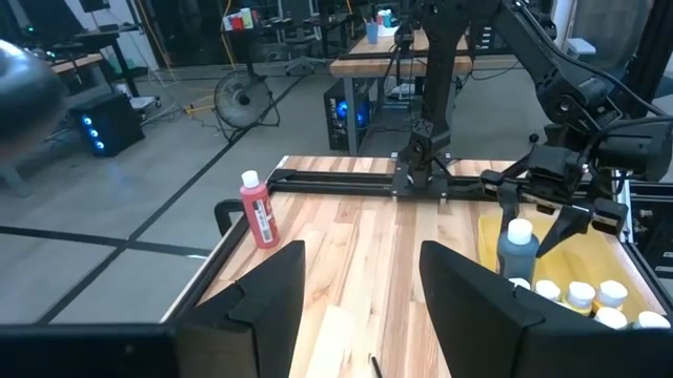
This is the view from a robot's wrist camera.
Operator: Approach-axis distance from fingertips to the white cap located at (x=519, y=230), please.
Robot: 29.6 cm in the pointing direction.
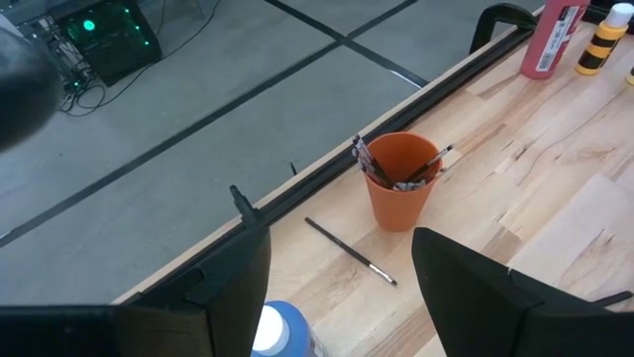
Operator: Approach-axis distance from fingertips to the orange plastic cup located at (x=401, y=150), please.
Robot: 25.9 cm in the pointing direction.
